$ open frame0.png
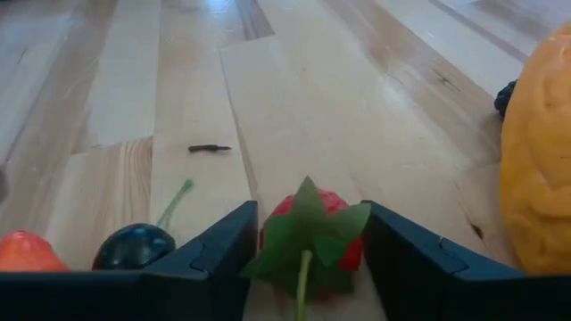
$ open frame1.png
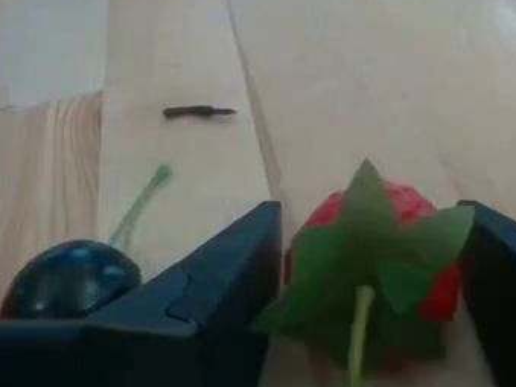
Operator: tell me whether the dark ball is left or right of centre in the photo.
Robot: left
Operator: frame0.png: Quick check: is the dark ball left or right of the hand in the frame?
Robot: left
